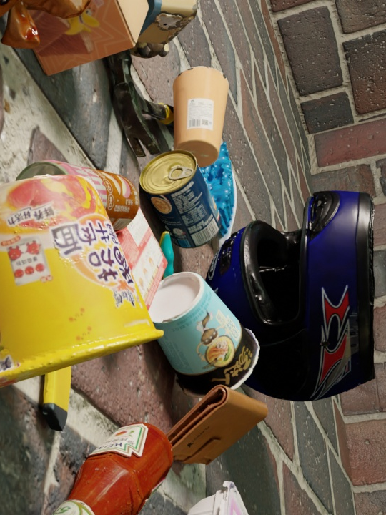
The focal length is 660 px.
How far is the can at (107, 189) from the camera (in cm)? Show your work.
Endpoints: (32, 163), (135, 217)
Actual size ≈ 10.3 cm
Size in pixels = √((135 − 32)² + (217 − 163)²) = 116 px
Distance from the camera = focal length × actual size / size in pixels = 660 × 10.3 / 116 = 58.6 cm
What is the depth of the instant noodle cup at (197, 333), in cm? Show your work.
Endpoints: (159, 282), (246, 379)
Actual size ≈ 15.0 cm
Size in pixels = √((246 − 159)² + (379 − 282)²) = 130 px
Distance from the camera = focal length × actual size / size in pixels = 660 × 15.0 / 130 = 76.2 cm
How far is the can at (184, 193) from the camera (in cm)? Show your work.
Endpoints: (159, 154), (203, 244)
Actual size ≈ 12.9 cm
Size in pixels = √((203 − 159)² + (244 − 154)²) = 100 px
Distance from the camera = focal length × actual size / size in pixels = 660 × 12.9 / 100 = 85.1 cm
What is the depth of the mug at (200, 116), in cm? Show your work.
Endpoints: (200, 66), (200, 167)
Actual size ≈ 13.6 cm
Size in pixels = 167 − 66 = 101 px
Distance from the camera = focal length × actual size / size in pixels = 660 × 13.6 / 101 = 88.9 cm
